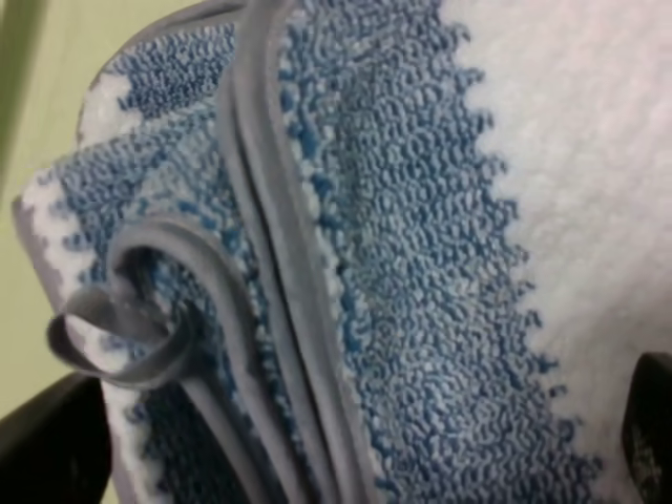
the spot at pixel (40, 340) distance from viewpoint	19.1 cm.
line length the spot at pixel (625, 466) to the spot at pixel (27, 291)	16.5 cm.
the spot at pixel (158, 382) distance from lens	11.2 cm.
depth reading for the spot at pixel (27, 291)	19.0 cm.
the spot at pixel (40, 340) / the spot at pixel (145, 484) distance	10.4 cm.
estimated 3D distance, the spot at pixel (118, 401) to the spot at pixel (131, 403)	0.2 cm.
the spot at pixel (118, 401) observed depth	10.4 cm.
